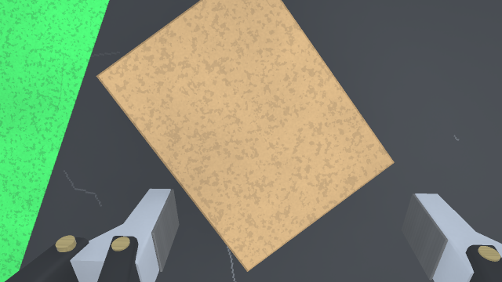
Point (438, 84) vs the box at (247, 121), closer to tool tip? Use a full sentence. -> The fingertips lie closer to one of point (438, 84) and the box: the box.
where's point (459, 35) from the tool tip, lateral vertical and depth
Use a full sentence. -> Measured from the fingertips in the gripper frame, point (459, 35) lies 71 millimetres to the right, 53 millimetres up and 50 millimetres forward.
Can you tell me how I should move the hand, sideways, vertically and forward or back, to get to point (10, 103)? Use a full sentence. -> In gripper coordinates, the offset from the fingertips to point (10, 103) is 109 millimetres to the left, 31 millimetres up and 21 millimetres forward.
